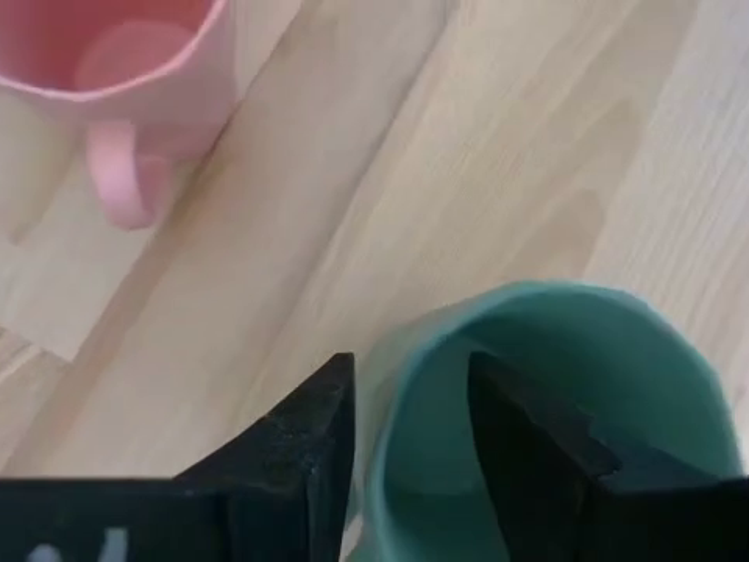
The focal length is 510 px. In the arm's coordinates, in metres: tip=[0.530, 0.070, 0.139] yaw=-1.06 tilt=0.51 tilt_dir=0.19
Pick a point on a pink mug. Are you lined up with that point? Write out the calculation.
Pink mug: at (77, 55)
Where the gripper would land: (340, 356)
Offset right in the image ≈ -0.119 m
Offset up in the image ≈ 0.130 m
Image right, in the arm's axes = (cos(yaw), sin(yaw)) = (cos(-1.06), sin(-1.06)) = (0.489, -0.872)
Image up, in the arm's axes = (-sin(yaw), cos(yaw)) = (0.872, 0.489)
Move = offset right * image right + offset up * image up = -0.119 * (0.489, -0.872) + 0.130 * (0.872, 0.489) = (0.055, 0.167) m
New position = tip + move = (0.530, 0.070) + (0.055, 0.167) = (0.585, 0.237) m
Length of the move = sqrt(0.055^2 + 0.167^2) = 0.176 m
Lined up (within 0.02 m)? 0.176 >= 0.02, so no
